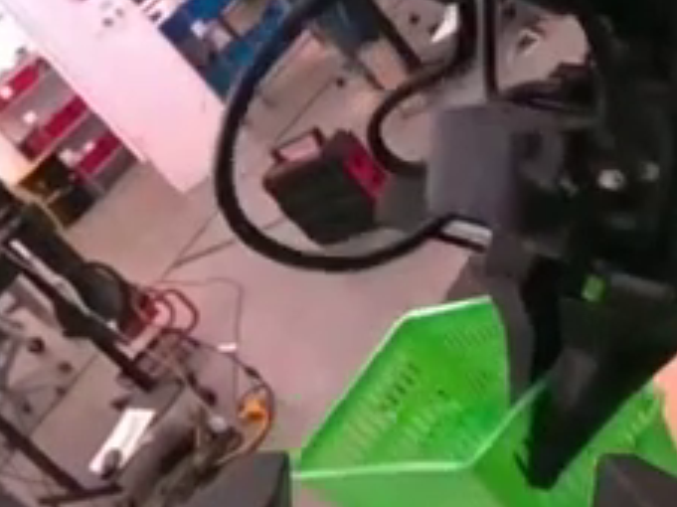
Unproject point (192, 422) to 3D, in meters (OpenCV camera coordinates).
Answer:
(-0.506, 0.587, 3.334)

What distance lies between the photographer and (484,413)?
50.2 centimetres

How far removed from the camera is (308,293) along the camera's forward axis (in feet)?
12.279

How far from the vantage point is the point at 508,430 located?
1.138 feet

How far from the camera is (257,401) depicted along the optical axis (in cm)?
320.3

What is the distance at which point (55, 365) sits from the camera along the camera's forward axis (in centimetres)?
425.5

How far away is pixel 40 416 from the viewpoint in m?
4.177

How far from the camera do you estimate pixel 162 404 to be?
138.44 inches

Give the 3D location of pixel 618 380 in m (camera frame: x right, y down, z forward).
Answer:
(0.095, 0.043, 0.323)

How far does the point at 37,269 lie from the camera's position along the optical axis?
359.8cm

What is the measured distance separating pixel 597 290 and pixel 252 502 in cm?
24.4

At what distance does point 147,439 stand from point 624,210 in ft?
10.449

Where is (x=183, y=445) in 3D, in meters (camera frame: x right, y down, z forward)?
(-0.540, 0.673, 3.341)

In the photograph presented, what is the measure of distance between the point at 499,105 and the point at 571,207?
39 millimetres

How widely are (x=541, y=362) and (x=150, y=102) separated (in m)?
4.849

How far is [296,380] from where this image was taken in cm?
323.0
